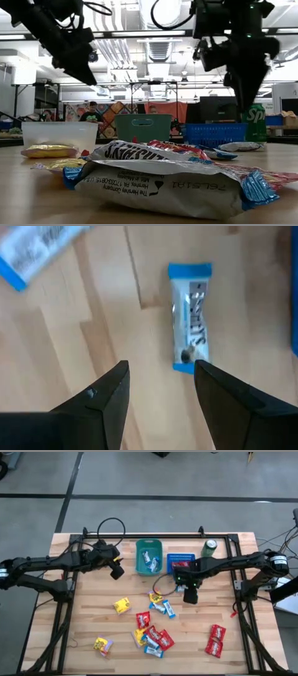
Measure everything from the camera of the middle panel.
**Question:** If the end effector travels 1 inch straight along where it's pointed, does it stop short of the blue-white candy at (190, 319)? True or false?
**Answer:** True.

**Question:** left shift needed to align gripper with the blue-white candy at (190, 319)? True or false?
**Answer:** False.

